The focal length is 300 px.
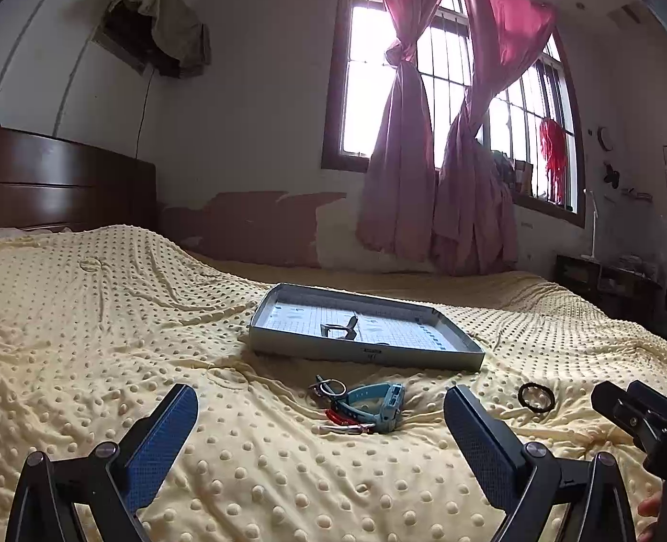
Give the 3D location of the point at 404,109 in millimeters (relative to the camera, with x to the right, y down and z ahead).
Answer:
(356, -813, 1292)

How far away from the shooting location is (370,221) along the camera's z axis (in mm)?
1371

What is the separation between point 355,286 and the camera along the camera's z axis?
47.28 inches

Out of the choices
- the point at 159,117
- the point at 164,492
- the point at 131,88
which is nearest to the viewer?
the point at 164,492

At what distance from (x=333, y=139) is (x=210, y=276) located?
99.5cm

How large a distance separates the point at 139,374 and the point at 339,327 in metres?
0.29

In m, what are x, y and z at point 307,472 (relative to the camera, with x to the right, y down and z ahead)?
(-0.018, 0.142, 0.173)

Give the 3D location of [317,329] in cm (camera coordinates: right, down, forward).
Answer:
(-2.5, 9.4, 46.9)

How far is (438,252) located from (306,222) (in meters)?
0.67

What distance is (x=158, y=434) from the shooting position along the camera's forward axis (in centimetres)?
6.8

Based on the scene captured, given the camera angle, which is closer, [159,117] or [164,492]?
[164,492]

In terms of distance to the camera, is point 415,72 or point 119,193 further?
point 415,72

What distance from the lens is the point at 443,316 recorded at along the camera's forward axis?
585 mm

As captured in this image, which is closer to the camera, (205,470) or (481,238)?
(205,470)

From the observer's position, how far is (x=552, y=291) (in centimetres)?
104.0

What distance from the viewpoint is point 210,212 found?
1377 millimetres

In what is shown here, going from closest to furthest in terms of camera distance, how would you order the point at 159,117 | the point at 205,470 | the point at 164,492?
1. the point at 164,492
2. the point at 205,470
3. the point at 159,117

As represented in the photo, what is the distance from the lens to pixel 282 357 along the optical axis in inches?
15.00

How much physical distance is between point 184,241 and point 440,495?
1.53 meters

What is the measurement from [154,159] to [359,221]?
1117 millimetres

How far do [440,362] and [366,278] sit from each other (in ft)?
3.11

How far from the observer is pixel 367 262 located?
1.44 metres

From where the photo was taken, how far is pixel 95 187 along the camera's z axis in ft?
2.63
